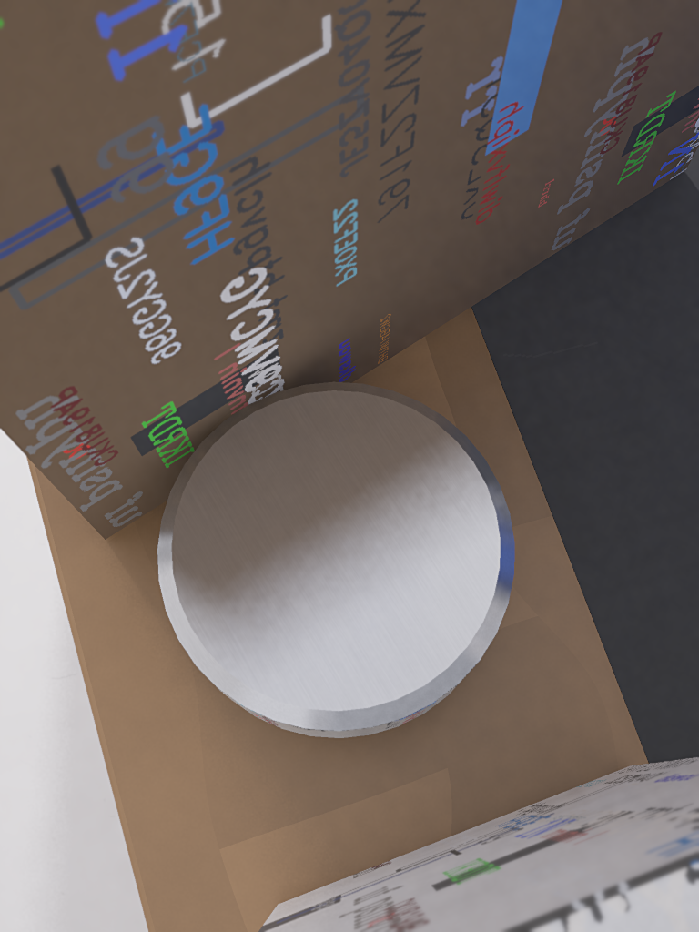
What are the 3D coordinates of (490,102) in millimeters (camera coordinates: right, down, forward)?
(28, -72, 198)

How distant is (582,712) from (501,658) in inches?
0.95

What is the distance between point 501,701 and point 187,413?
0.356 feet

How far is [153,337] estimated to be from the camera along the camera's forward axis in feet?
0.639

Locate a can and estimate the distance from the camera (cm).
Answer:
[336,558], 23.2 cm

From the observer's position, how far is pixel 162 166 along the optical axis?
15.3cm

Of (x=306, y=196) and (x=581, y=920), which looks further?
(x=306, y=196)

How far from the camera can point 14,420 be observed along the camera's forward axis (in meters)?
0.189

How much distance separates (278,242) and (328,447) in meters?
0.062

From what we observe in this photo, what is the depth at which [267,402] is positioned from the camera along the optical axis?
246 mm

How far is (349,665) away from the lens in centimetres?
22.4

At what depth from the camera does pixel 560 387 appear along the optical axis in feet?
0.930

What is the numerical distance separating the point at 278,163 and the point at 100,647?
0.144m

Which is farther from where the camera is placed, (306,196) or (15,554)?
(15,554)

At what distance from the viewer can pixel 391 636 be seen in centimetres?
22.6

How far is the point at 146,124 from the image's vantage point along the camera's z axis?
0.470ft

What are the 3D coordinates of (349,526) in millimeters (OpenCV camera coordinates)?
(0, 14, 235)

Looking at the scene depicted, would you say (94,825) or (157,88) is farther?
(94,825)
